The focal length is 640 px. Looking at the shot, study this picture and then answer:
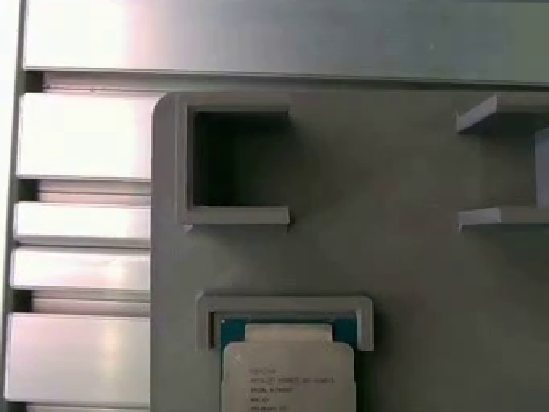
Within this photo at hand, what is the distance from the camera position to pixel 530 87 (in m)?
0.231

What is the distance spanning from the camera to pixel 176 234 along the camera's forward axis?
22.2 centimetres

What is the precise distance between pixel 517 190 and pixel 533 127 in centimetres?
2.4

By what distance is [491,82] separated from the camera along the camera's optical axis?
9.07 inches

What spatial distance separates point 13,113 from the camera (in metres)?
0.230

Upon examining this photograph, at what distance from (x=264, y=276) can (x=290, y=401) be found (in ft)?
0.140

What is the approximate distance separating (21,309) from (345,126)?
0.135 m

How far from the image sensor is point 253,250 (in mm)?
222

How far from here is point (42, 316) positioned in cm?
22.8

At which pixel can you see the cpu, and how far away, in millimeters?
(288, 398), 205 millimeters

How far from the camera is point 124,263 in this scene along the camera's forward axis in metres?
0.229

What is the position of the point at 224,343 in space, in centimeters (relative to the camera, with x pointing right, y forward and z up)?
(-1.6, 20.9, -4.5)

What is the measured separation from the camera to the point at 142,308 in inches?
9.01

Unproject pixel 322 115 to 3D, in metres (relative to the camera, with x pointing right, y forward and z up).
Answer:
(0.017, 0.224, 0.032)

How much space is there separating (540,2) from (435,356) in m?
0.135

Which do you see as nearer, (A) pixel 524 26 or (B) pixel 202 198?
(B) pixel 202 198
